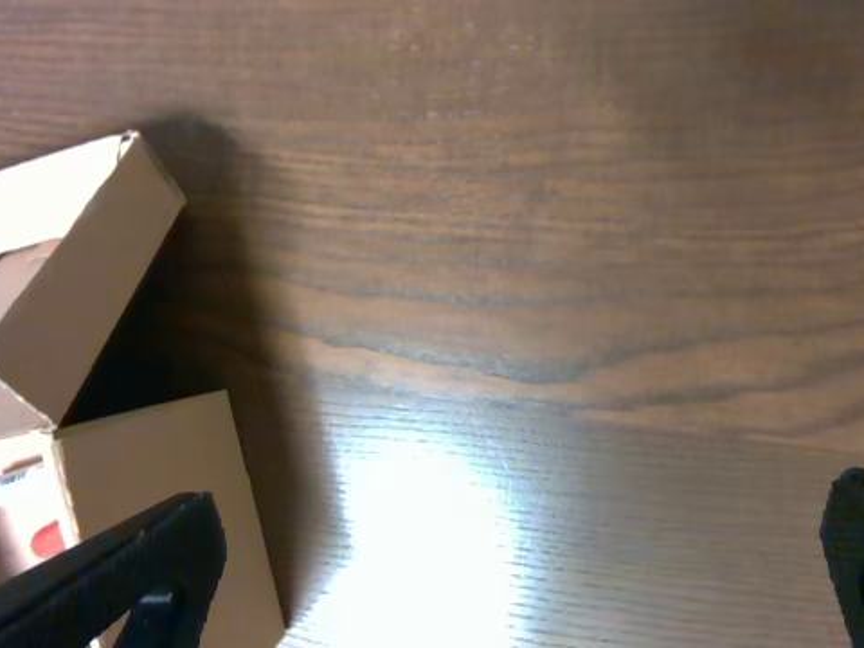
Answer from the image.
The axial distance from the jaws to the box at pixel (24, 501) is 174mm.
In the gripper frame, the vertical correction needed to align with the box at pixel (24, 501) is 151mm down.
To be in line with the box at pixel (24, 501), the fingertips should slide 265mm to the left.
